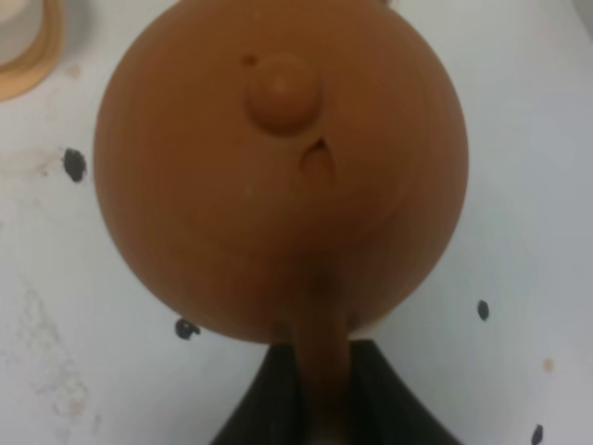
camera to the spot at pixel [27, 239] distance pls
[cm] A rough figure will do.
22 cm
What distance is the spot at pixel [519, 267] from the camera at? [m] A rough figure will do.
0.32 m
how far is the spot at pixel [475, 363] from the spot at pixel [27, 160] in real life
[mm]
236 mm
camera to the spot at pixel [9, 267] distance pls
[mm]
217 mm
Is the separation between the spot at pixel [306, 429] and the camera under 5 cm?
nope
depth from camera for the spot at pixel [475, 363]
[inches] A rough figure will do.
12 in
